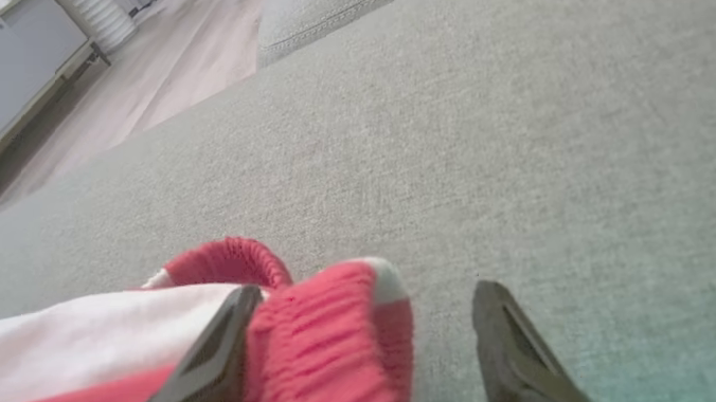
Q1. I want to know how far the surface at (10, 221) is from the camera. Measure in cm. A rough figure will do.
A1. 40 centimetres

Q2. how far is it the gathered waistband at (329, 385) to the surface at (290, 2)
Measure in cm. A rough figure will do.
A2. 55 centimetres

Q3. How far is the surface at (166, 153) from where the picture was taken (cm)? A rough figure will do.
A3. 31 centimetres

Q4. Based on this photo, what's the distance between the surface at (541, 133) and the surface at (282, 362) (cm)? A rough figure will do.
A4. 11 centimetres

Q5. Please compare the gathered waistband at (329, 385) and the surface at (151, 245) and say which is nearer to the camera.
A5. The gathered waistband at (329, 385)

